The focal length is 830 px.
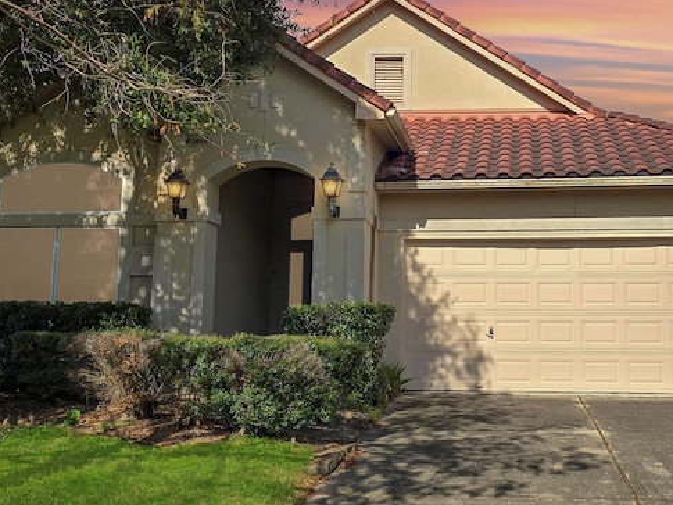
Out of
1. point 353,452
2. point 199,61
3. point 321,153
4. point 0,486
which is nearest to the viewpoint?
point 0,486

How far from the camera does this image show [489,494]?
20.9 feet

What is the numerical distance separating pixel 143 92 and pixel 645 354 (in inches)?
309

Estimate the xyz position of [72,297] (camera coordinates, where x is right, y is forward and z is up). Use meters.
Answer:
(-3.74, 12.42, -0.63)

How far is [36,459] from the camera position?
24.5 ft

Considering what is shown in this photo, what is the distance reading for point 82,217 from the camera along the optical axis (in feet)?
41.2

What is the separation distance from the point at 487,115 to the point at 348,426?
8.12 metres

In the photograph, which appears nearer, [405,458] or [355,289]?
[405,458]

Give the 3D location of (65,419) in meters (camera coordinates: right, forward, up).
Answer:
(-2.84, 9.28, -1.76)

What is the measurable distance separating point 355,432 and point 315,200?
3862 millimetres

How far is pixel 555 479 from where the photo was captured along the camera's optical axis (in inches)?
265

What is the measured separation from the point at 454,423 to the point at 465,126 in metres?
6.73

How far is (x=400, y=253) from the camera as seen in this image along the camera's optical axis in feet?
41.1

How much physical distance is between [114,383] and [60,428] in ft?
2.16

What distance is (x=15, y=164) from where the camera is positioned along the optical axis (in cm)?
1278

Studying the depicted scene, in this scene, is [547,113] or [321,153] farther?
[547,113]

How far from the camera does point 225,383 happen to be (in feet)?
27.1

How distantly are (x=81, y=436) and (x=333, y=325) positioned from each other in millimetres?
2985

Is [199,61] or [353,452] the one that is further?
[199,61]

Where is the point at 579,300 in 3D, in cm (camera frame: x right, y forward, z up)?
(357, 1200, -71)

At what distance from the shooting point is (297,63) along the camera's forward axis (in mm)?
11561

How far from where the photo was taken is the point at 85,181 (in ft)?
41.4

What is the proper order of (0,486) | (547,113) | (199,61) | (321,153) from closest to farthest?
(0,486) → (199,61) → (321,153) → (547,113)
